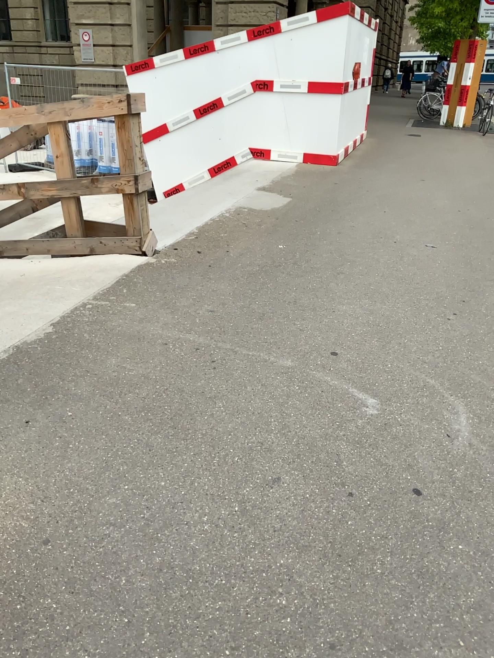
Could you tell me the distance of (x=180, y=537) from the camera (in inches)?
67.6

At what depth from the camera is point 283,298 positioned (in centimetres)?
346

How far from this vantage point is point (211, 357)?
275 cm

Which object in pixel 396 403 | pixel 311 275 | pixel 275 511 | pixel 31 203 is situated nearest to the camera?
pixel 275 511

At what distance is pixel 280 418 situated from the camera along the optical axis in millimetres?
2307

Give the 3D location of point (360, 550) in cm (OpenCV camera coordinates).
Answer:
(35, 70, 170)

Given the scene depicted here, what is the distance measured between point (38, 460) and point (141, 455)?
1.22 feet

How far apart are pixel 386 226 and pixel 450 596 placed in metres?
3.84

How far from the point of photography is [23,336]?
2.86 m

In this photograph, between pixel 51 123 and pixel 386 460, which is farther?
pixel 51 123

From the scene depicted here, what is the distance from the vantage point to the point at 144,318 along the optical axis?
3.11 meters

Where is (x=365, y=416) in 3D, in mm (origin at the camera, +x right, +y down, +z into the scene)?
(505, 385, 2346)

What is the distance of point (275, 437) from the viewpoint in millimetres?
2197

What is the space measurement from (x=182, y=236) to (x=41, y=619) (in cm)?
340

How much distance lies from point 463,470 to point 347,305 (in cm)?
151

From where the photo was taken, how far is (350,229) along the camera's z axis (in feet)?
15.9

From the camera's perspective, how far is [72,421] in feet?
7.29

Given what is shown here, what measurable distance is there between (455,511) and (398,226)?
3.53 meters

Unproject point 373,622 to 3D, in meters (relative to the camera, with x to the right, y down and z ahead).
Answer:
(0.34, 0.80, 1.48)

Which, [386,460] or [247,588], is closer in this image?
[247,588]

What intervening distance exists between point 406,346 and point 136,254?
2.17 m

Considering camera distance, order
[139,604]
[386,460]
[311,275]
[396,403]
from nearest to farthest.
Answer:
[139,604] → [386,460] → [396,403] → [311,275]

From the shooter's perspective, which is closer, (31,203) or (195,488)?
(195,488)
